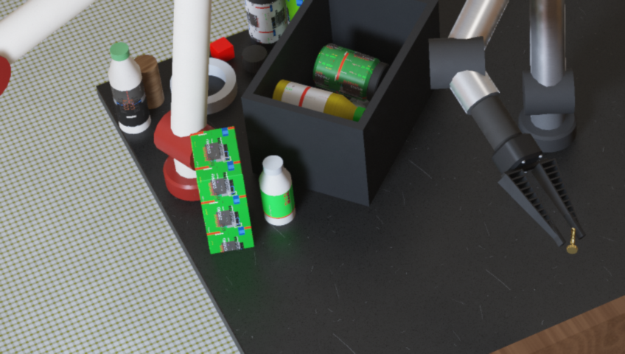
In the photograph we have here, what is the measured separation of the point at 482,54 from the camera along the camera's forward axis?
2.523m

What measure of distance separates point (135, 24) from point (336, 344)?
1648mm

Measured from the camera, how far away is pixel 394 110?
2839 millimetres

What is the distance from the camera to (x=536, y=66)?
9.227ft

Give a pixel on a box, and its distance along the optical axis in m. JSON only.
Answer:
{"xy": [222, 189], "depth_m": 2.707}

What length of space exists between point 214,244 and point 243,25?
4.603 ft

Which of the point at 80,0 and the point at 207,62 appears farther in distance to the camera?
the point at 207,62

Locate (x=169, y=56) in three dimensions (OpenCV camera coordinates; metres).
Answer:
(-0.316, -0.266, 4.076)

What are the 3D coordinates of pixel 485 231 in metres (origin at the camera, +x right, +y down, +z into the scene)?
(0.261, 0.082, 2.795)

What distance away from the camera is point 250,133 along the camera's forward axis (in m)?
2.843

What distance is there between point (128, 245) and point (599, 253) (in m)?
1.254

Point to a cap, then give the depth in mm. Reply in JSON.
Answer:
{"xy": [253, 57], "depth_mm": 3052}

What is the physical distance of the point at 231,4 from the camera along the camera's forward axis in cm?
417.3

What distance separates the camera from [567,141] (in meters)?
2.882

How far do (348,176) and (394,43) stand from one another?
0.951 ft

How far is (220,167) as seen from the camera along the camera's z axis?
2.702 m

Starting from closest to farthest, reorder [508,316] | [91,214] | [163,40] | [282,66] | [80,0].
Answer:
[80,0], [508,316], [282,66], [91,214], [163,40]

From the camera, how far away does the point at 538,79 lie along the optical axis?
282.0 centimetres

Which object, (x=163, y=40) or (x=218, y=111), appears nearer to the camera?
(x=218, y=111)
